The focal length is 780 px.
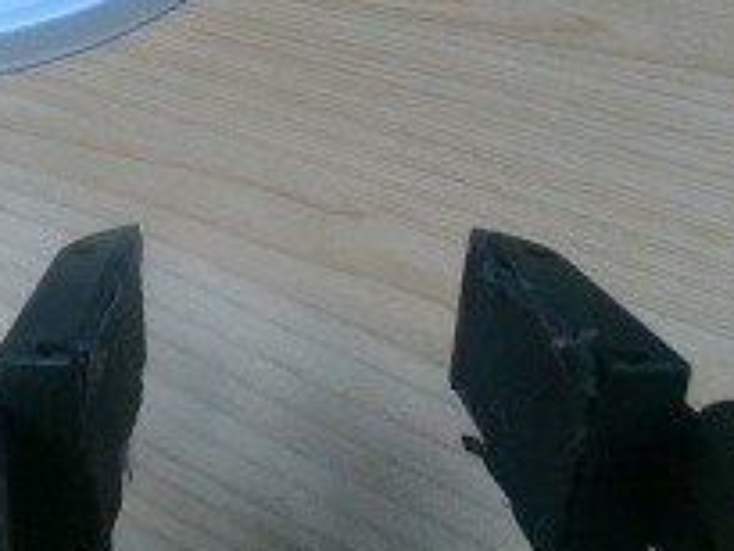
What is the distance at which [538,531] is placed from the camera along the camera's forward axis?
0.085 m

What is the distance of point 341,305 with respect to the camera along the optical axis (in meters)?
0.164

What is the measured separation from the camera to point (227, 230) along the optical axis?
6.74 inches

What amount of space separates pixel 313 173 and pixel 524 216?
0.049 meters

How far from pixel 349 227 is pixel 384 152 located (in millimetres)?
26

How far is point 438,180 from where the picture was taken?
18.8 cm

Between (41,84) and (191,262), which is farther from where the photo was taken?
(41,84)

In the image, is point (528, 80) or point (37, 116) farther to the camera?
point (528, 80)

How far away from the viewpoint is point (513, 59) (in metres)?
0.219

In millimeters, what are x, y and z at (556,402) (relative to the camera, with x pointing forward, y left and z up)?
(80, -18, -12)

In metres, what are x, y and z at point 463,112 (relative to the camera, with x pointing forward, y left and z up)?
(0.204, -0.024, 0.041)

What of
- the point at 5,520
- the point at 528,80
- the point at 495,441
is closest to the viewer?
the point at 5,520

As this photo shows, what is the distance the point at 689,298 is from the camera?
0.178 metres

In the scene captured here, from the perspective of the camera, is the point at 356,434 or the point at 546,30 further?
the point at 546,30

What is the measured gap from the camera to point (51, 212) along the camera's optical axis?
16.8cm

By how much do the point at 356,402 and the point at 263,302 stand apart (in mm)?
29

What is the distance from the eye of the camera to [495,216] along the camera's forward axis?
184 millimetres

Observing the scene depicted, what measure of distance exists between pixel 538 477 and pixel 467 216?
0.104 meters

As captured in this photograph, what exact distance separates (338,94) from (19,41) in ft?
0.277

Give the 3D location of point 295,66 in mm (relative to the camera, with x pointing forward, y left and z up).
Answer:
(207, 19, 56)

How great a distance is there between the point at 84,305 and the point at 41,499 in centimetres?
2.0

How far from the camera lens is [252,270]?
166 mm

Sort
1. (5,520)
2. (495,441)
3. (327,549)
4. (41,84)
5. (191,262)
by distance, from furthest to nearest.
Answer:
(41,84)
(191,262)
(327,549)
(495,441)
(5,520)
